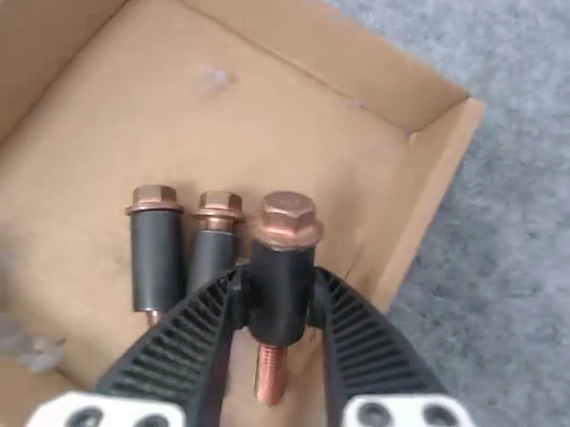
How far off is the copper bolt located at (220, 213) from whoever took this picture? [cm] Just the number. 16.2
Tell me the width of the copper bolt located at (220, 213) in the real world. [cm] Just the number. 1.8
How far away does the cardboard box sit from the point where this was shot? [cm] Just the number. 19.3
